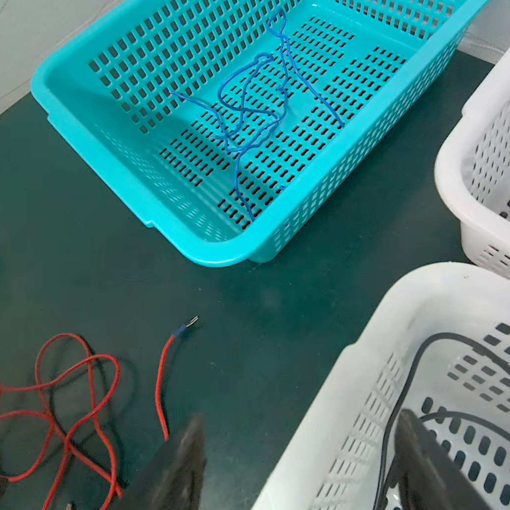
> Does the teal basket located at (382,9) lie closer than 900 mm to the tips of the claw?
Yes.
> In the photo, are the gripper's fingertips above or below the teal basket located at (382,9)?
Below.
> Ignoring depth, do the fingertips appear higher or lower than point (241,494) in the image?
Higher.
